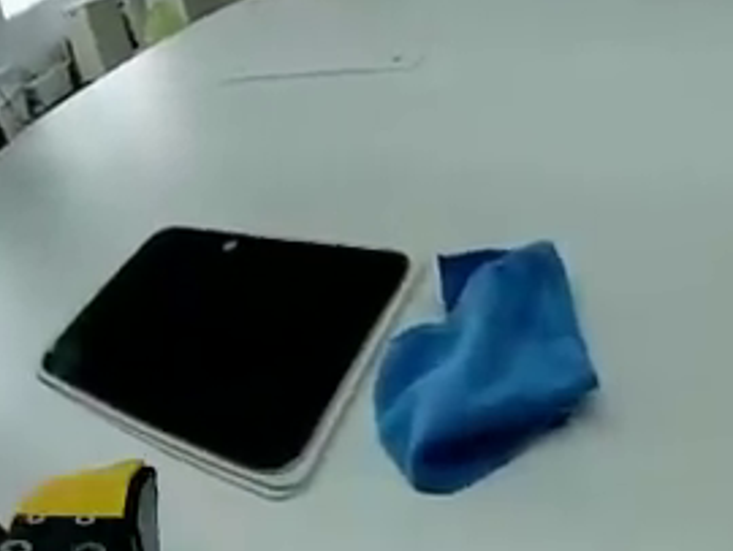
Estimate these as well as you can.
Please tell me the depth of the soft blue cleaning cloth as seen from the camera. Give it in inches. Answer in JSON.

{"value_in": 9.1}

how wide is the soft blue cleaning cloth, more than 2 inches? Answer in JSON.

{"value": true}

